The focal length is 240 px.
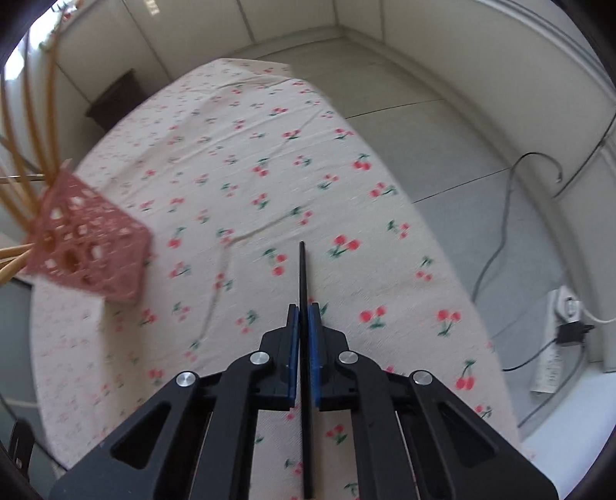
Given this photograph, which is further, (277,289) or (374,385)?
(277,289)

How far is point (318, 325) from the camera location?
98 mm

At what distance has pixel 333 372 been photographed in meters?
0.075

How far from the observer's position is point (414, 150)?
0.466 meters

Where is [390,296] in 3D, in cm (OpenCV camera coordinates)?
(4.7, 2.3, 12.2)

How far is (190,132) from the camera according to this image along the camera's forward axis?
0.214 meters

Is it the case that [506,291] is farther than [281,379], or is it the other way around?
[506,291]

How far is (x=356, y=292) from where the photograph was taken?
127 mm

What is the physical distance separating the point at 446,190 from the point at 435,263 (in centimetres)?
39.3

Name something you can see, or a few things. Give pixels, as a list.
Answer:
- power strip (548, 370)
- basket (89, 246)

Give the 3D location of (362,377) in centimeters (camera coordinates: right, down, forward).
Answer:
(1.9, 4.0, 6.7)

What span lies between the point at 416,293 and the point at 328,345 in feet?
0.207

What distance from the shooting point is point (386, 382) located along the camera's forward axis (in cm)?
6.4

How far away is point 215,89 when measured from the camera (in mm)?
236

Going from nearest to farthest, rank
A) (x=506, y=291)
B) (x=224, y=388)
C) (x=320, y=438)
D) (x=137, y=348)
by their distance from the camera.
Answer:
(x=224, y=388)
(x=320, y=438)
(x=137, y=348)
(x=506, y=291)

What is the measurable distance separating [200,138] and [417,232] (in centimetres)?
21.9

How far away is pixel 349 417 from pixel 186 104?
1.193ft

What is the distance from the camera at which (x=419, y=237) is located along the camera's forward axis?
13.1 cm
